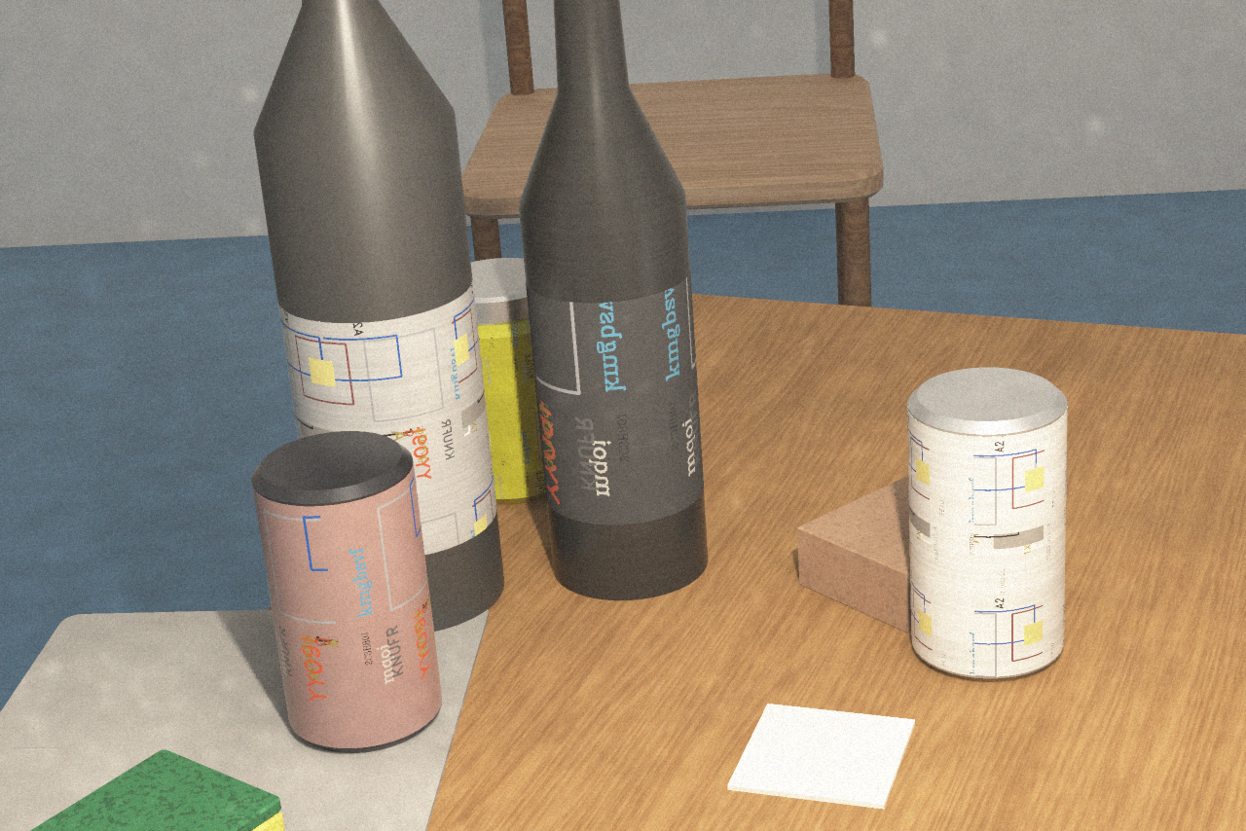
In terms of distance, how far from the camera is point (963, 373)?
88.7cm

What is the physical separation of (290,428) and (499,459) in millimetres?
1732

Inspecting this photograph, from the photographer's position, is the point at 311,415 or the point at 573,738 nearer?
the point at 573,738

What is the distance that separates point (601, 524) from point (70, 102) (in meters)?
2.73

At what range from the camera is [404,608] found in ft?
2.78

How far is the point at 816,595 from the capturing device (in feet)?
3.18

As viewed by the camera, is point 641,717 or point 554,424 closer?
point 641,717

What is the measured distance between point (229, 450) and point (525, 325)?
1727 millimetres

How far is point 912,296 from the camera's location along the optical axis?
304.9 cm

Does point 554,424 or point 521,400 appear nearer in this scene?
point 554,424

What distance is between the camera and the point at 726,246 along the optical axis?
10.881 feet

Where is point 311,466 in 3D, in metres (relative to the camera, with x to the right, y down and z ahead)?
(-0.127, 0.021, 0.840)

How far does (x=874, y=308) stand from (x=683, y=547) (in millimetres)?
378

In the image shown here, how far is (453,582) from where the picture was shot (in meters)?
0.95

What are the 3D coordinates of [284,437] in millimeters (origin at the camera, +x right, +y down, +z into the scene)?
(-446, 29, 2731)

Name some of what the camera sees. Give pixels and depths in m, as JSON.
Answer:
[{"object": "can", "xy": [348, 590], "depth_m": 0.832}]

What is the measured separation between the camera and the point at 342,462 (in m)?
0.84

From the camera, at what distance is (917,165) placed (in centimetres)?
341.9
